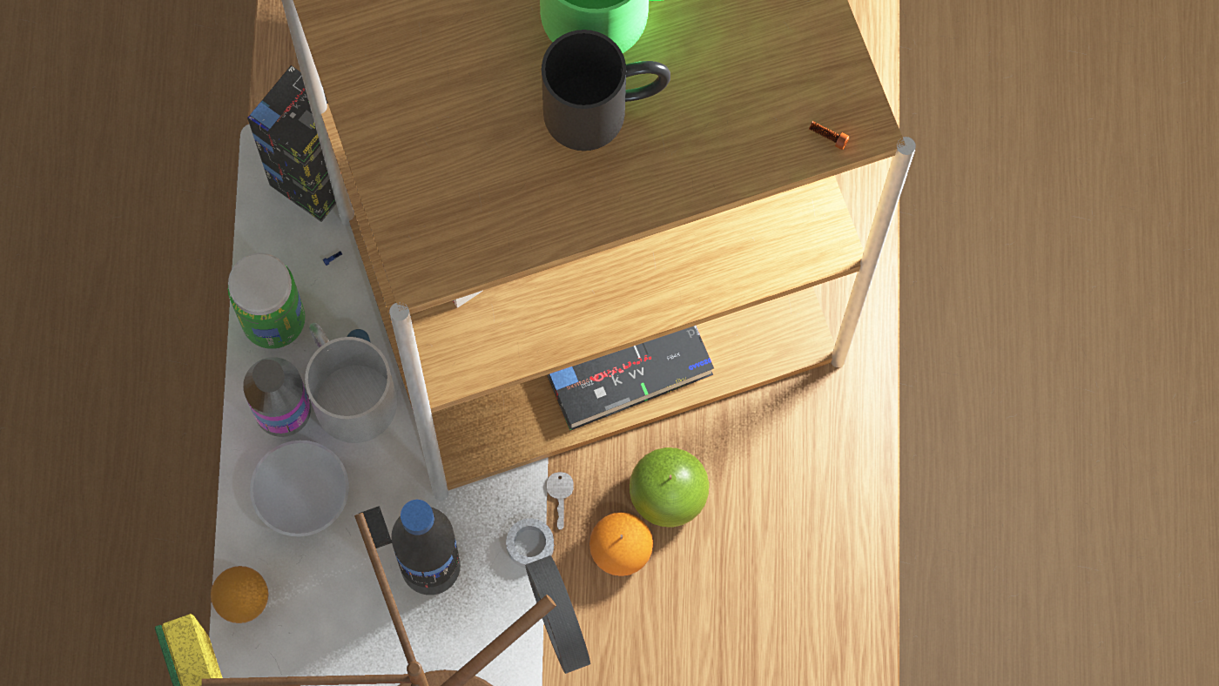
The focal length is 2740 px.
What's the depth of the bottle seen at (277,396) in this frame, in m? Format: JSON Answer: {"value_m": 2.69}
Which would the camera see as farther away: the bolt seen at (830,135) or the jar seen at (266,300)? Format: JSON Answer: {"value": "jar"}
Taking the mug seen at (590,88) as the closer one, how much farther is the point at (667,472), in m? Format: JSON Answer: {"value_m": 0.49}
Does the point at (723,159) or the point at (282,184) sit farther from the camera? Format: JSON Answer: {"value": "point at (282,184)"}
